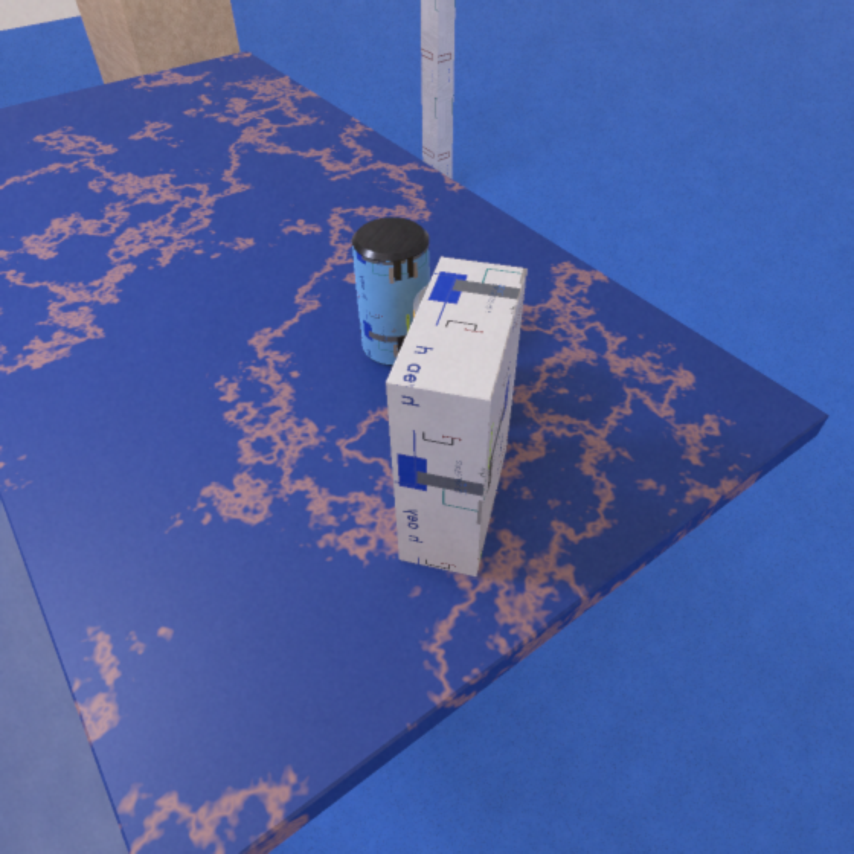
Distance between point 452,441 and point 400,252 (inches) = 9.0
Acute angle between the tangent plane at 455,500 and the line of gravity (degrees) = 0
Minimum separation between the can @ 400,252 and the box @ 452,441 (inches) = 3.7
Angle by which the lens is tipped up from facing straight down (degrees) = 43
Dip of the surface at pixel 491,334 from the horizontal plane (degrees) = 0
